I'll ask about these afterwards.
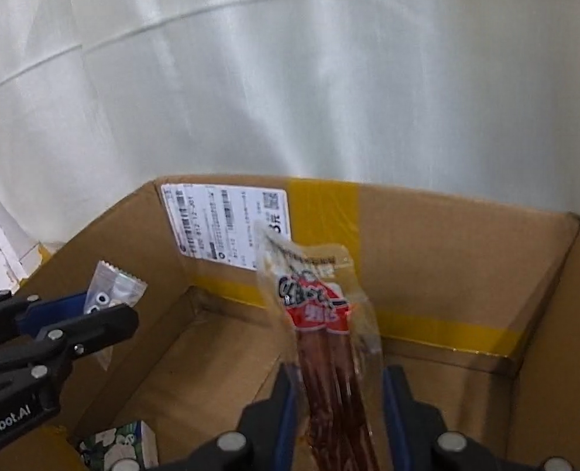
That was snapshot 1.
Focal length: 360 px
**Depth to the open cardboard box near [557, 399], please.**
0.130 metres

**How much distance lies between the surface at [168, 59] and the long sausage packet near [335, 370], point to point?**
0.228 metres

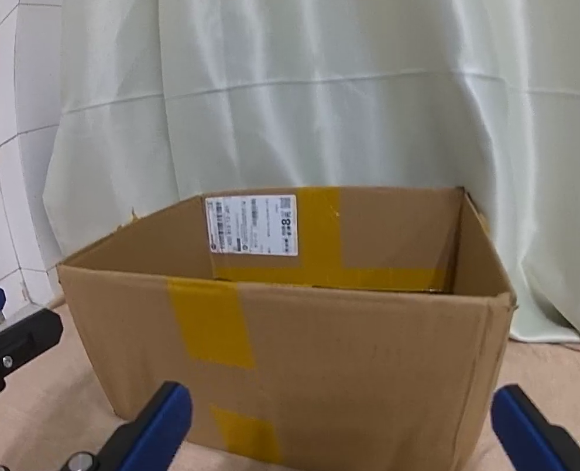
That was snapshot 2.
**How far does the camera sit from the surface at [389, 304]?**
0.159 metres

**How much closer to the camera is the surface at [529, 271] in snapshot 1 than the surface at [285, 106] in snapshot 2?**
0.220 metres

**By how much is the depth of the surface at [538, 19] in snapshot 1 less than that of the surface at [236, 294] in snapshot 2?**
0.074 metres

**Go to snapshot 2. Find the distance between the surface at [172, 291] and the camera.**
0.202 metres

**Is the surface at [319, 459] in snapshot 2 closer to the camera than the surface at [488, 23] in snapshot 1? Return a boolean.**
False

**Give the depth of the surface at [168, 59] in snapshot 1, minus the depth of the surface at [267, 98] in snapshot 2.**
-0.180 metres

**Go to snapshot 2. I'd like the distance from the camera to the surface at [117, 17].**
0.358 metres

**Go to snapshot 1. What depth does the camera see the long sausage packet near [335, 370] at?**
0.109 metres

